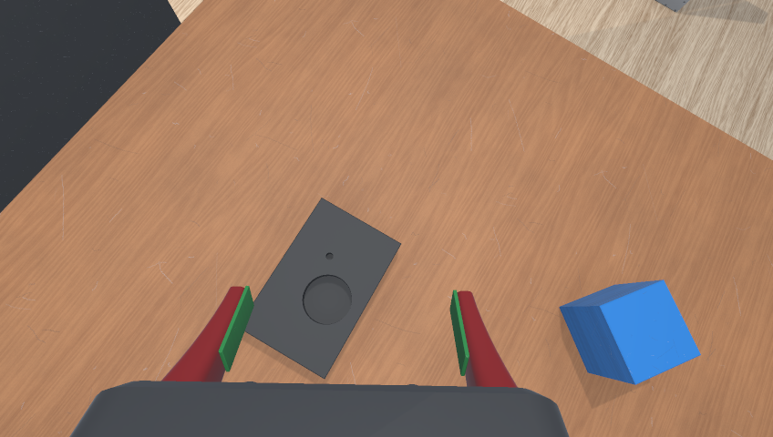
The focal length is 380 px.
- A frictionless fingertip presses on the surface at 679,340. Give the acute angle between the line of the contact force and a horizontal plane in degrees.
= 90
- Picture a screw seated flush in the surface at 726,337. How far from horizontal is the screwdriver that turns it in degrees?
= 90
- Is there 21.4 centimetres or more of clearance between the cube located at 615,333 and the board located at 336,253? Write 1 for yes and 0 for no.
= 0
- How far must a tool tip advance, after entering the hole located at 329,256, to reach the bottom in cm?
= 0.6
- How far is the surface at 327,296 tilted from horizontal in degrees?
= 0
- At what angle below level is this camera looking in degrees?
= 75
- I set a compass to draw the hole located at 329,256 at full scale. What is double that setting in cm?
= 0.4
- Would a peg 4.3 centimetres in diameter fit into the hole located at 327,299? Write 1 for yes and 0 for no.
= 0
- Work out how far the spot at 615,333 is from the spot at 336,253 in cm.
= 15.3
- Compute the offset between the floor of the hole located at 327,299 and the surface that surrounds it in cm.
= 0.9
